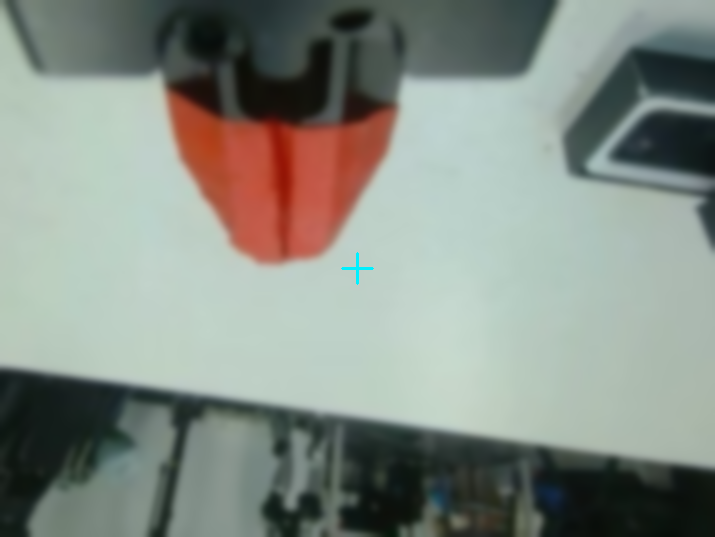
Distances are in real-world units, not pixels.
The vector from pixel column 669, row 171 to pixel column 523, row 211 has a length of 0.076 m.
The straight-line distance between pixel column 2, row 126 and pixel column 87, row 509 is 3.106 m.
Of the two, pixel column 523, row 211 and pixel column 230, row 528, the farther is pixel column 230, row 528.
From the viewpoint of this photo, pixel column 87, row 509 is 2.784 m away.
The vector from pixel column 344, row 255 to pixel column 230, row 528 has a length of 2.986 m.
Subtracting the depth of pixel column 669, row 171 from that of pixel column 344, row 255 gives 0.120 m.
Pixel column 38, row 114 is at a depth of 0.236 m.
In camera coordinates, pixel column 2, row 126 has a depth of 0.244 m.
